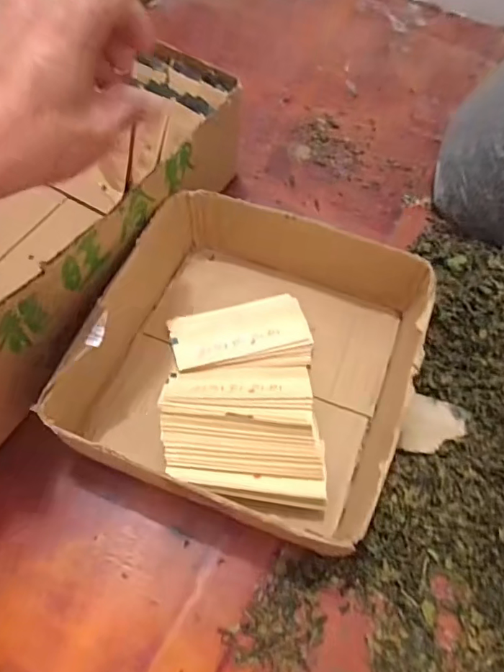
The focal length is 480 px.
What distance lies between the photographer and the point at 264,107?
56.5 cm

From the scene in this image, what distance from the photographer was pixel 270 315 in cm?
41.1

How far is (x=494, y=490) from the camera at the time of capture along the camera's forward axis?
347 millimetres

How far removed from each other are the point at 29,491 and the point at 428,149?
525 millimetres

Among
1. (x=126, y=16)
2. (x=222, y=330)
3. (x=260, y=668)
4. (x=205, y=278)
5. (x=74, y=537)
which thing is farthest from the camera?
(x=205, y=278)

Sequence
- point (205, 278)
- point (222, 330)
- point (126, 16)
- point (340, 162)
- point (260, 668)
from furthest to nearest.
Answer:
point (340, 162) → point (205, 278) → point (222, 330) → point (260, 668) → point (126, 16)

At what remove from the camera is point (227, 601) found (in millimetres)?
335

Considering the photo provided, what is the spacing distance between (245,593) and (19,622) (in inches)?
6.01

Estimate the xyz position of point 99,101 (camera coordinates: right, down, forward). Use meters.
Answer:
(-0.082, -0.126, 0.259)

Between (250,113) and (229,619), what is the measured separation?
1.663 ft

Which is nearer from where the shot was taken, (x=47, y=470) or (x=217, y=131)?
(x=47, y=470)

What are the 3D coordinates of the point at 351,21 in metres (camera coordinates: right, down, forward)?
(0.134, -0.423, 0.649)

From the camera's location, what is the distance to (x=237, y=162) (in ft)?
1.70

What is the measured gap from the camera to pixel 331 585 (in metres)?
0.34

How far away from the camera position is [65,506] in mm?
360

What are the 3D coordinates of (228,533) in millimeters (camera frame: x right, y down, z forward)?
(-17, 145, 354)

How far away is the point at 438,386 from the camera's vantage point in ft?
1.26

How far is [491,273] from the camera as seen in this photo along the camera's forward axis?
0.40m

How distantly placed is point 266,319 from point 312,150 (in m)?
0.24

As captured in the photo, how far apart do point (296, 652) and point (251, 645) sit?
0.099 feet

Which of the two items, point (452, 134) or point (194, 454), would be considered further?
point (452, 134)

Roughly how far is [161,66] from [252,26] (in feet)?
0.91

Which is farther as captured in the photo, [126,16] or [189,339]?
[189,339]
